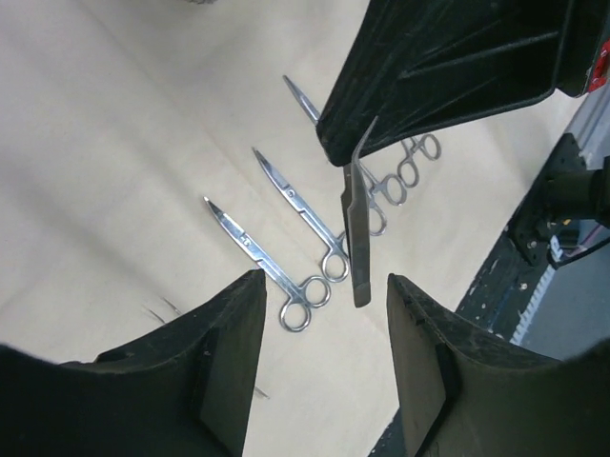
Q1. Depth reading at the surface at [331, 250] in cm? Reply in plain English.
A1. From the viewpoint of this photo, the surface at [331, 250] is 35.8 cm away.

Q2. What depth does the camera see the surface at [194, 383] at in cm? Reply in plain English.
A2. Measured from the camera, the surface at [194, 383] is 7.4 cm away.

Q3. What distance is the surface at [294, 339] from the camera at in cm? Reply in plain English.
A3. From the viewpoint of this photo, the surface at [294, 339] is 34.1 cm away.

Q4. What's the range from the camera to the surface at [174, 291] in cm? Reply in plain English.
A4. The surface at [174, 291] appears at a camera distance of 29.4 cm.

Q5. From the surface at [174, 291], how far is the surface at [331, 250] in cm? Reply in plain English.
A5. Straight-line distance, the surface at [174, 291] to the surface at [331, 250]: 13.3 cm.

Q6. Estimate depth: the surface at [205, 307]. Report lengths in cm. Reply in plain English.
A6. Measured from the camera, the surface at [205, 307] is 10.8 cm away.

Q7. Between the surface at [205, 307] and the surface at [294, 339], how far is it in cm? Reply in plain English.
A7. Between the surface at [294, 339] and the surface at [205, 307], the distance is 24.5 cm.

